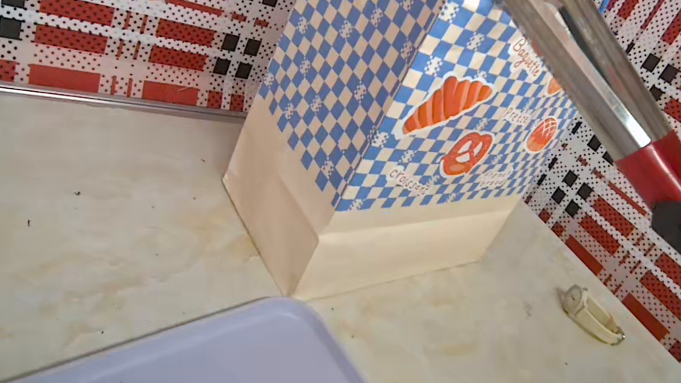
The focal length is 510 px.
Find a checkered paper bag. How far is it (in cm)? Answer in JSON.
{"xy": [408, 116], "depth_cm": 35.7}
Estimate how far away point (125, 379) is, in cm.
31.1
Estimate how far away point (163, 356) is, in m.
0.33
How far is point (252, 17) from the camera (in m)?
0.63
